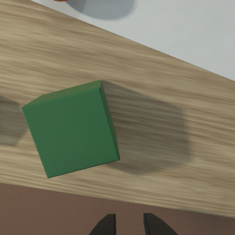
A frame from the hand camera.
The distance from the camera to the cube located at (72, 129) is 0.116 metres.
Of the spot at (125, 194) and the spot at (103, 26), the more distant from the viewpoint is the spot at (125, 194).
The estimated depth of the spot at (54, 206) from the camera is 0.878 metres.
The picture puts the spot at (231, 105) at a depth of 0.160 metres.
The cube located at (72, 129) and the spot at (125, 194) sit about 0.083 metres from each other.
